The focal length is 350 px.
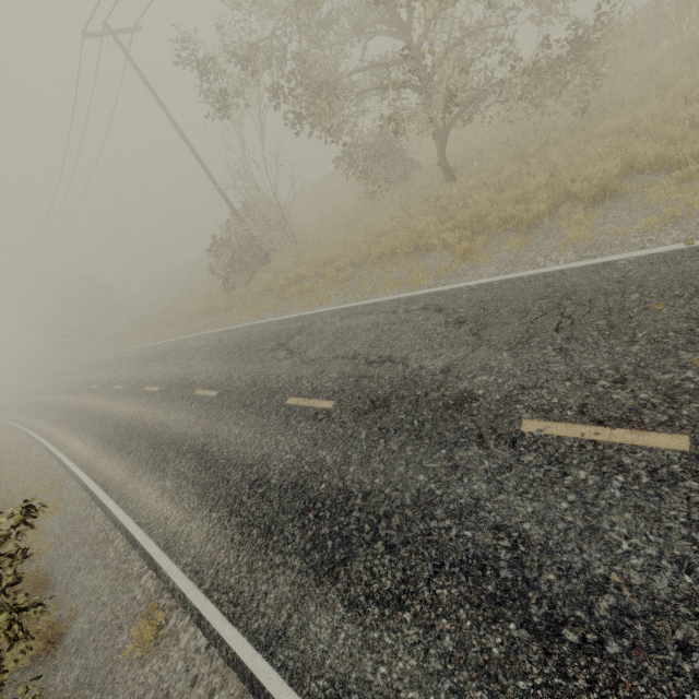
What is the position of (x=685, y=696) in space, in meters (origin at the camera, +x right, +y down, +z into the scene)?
(2.26, 2.33, 2.35)

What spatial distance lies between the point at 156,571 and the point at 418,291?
7880mm

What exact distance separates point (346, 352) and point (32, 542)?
10855mm

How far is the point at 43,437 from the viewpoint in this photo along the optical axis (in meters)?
18.9

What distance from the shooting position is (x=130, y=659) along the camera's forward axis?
17.4 feet

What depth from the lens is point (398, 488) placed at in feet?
15.3

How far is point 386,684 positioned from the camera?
3.28 metres

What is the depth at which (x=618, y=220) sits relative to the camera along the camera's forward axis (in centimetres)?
679

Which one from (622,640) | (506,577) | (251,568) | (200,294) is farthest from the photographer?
(200,294)

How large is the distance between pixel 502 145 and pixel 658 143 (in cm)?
637

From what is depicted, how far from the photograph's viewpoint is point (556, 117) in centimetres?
1287

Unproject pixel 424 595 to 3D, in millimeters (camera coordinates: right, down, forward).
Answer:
(774, 2549, 3617)

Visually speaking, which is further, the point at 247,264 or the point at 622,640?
the point at 247,264

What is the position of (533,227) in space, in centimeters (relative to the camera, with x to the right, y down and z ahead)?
(435, -288, 826)

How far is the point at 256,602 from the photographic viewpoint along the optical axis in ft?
15.3

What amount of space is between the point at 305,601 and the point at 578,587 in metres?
3.00

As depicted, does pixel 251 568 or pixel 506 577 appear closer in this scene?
pixel 506 577

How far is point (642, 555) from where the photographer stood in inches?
116

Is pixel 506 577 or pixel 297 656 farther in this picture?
pixel 297 656

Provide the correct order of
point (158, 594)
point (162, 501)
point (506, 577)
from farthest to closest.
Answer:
point (162, 501), point (158, 594), point (506, 577)

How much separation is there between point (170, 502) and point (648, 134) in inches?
551

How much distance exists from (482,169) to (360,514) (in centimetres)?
1193
